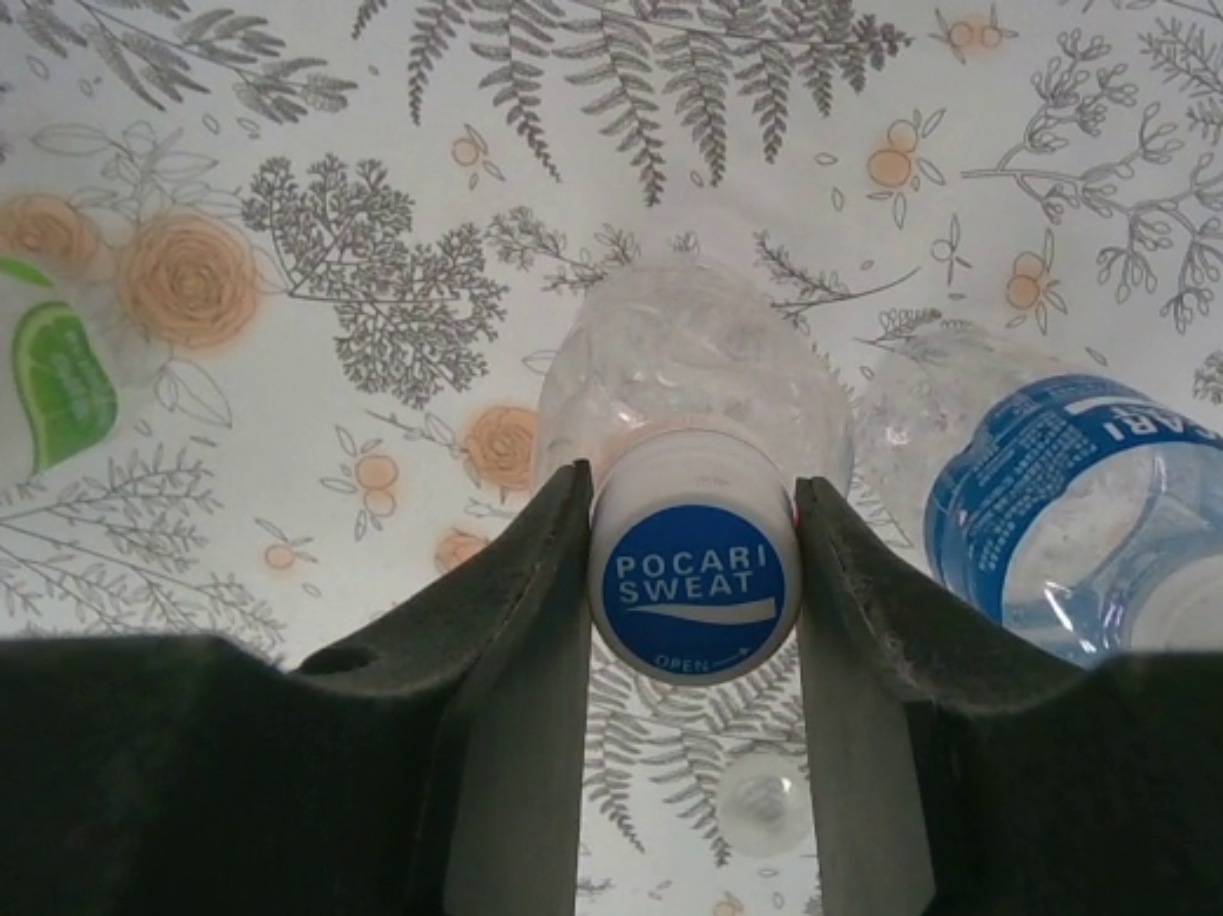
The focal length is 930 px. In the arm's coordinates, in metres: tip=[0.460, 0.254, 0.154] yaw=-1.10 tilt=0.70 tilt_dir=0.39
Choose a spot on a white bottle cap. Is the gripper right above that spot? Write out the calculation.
White bottle cap: at (693, 576)
Spot straight below the gripper: (700, 490)
Gap right in the picture ≈ -0.002 m
Gap up in the picture ≈ -0.004 m
Picture right, in the arm's axes = (cos(yaw), sin(yaw)) = (cos(-1.10), sin(-1.10)) = (0.454, -0.891)
Picture up, in the arm's axes = (-sin(yaw), cos(yaw)) = (0.891, 0.454)
Move = gap right * picture right + gap up * picture up = -0.002 * (0.454, -0.891) + (-0.004) * (0.891, 0.454) = (-0.004, 0.000) m
Target = tip + move = (0.460, 0.254) + (-0.004, 0.000) = (0.456, 0.254) m
Length of the move = sqrt((-0.004)^2 + 0.000^2) = 0.004 m
Lined up (within 0.02 m)? 0.004 < 0.02, so yes
